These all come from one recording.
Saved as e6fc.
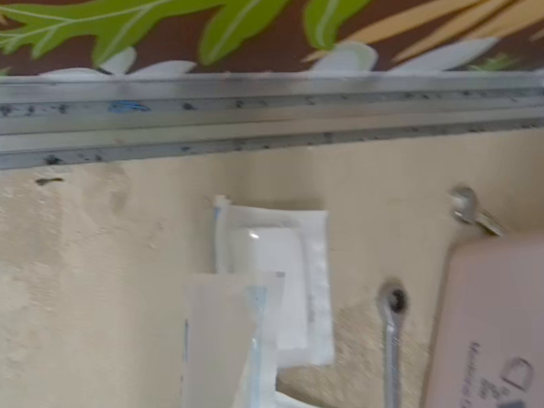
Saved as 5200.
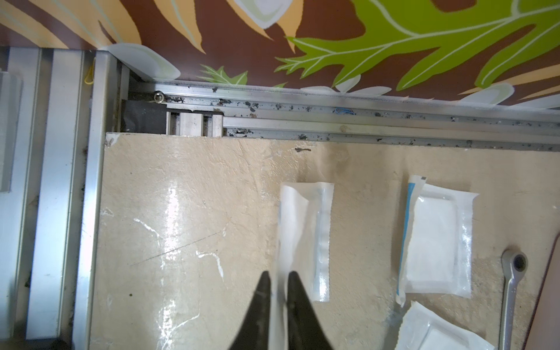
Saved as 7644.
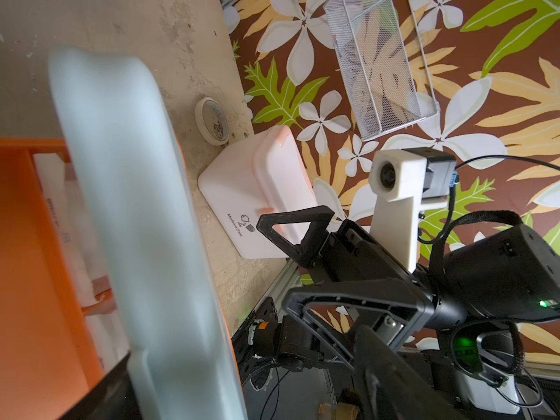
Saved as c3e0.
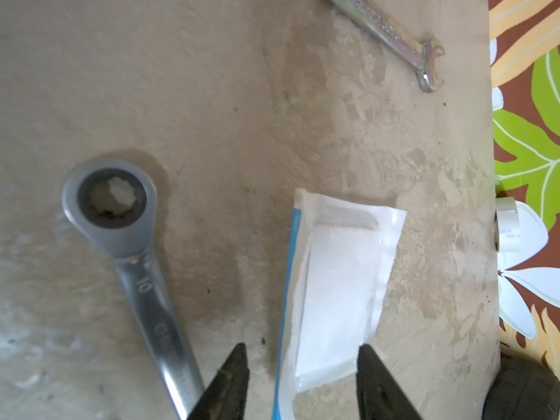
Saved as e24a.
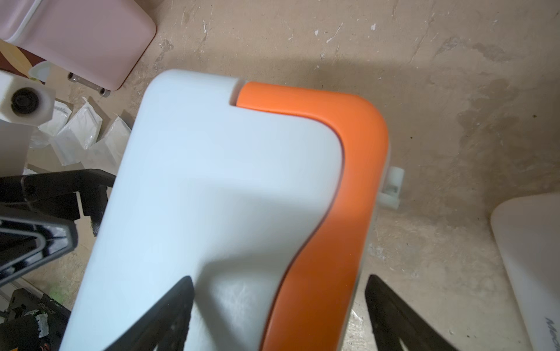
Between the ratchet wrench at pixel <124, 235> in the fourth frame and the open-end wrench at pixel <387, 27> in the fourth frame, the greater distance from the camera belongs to the open-end wrench.
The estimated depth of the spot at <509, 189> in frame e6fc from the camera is 43.8 cm.
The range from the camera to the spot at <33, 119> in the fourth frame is 7.3 cm.
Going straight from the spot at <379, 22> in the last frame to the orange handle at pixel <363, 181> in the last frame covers 26.0 cm.
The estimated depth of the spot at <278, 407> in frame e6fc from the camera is 28.0 cm.
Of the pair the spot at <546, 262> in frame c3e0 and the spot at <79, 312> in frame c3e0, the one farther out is the spot at <546, 262> in frame c3e0.
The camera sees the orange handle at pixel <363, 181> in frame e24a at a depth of 8.2 cm.
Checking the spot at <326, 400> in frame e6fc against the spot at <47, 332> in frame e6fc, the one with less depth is the spot at <47, 332> in frame e6fc.
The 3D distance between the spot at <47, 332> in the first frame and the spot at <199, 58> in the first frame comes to 19.6 cm.
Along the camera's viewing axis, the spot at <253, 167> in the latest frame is 9.6 cm out.
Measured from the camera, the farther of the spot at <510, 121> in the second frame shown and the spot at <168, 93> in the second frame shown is the spot at <510, 121> in the second frame shown.
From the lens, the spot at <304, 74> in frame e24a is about 26.6 cm away.
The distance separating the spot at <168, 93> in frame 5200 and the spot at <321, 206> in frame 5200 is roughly 18.8 cm.
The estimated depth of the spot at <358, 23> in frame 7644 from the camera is 55.8 cm.
